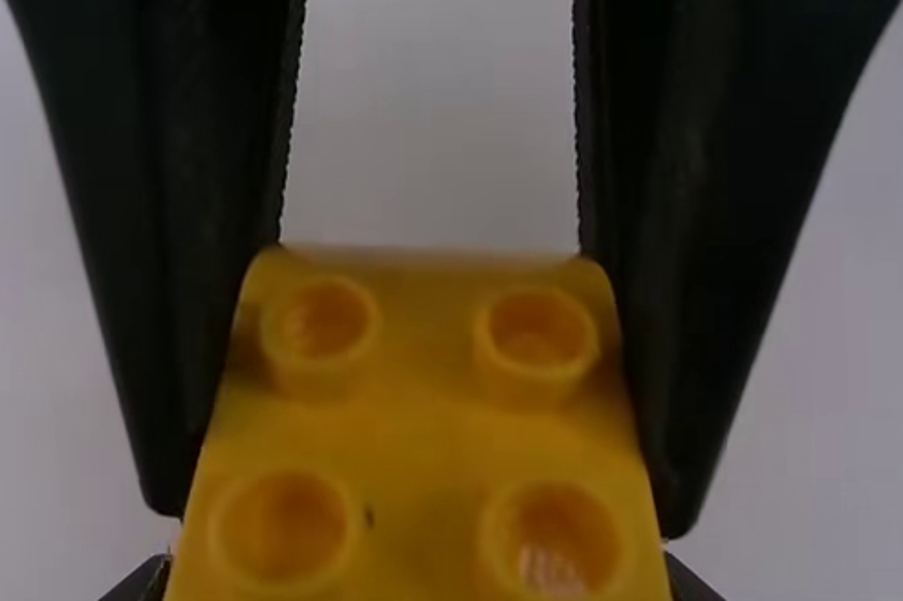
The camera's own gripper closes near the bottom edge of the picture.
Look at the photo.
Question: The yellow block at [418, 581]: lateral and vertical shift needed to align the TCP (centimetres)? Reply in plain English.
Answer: The move is 0.2 centimetres right and 3.4 centimetres up.

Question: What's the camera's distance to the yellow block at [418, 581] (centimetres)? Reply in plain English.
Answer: The depth is 5.2 centimetres.

